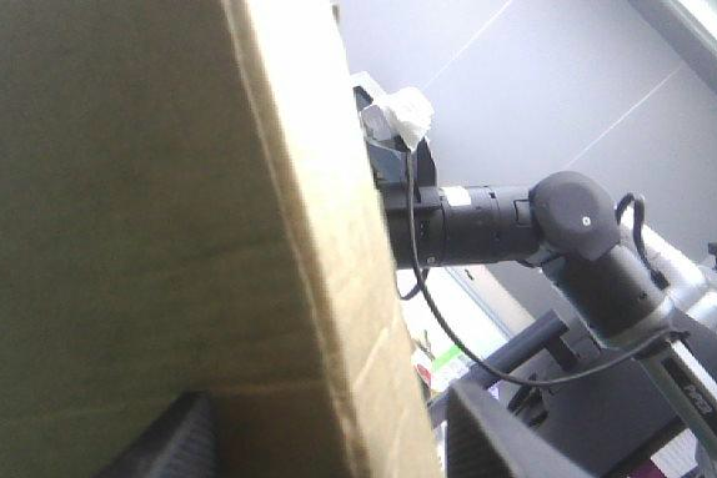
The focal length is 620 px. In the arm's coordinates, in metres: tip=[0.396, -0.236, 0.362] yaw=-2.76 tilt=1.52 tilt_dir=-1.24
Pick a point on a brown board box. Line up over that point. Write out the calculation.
Brown board box: at (156, 224)
Where the gripper would land: (333, 430)
Offset right in the image ≈ -0.051 m
Offset up in the image ≈ 0.008 m
Image right, in the arm's axes = (cos(yaw), sin(yaw)) = (cos(-2.76), sin(-2.76)) = (-0.928, -0.372)
Image up, in the arm's axes = (-sin(yaw), cos(yaw)) = (0.372, -0.928)
Move = offset right * image right + offset up * image up = -0.051 * (-0.928, -0.372) + 0.008 * (0.372, -0.928) = (0.050, 0.012) m
New position = tip + move = (0.396, -0.236) + (0.050, 0.012) = (0.446, -0.224) m
Length of the move = sqrt(0.050^2 + 0.012^2) = 0.051 m
Already lined up (within 0.02 m)? 0.051 >= 0.02, so no
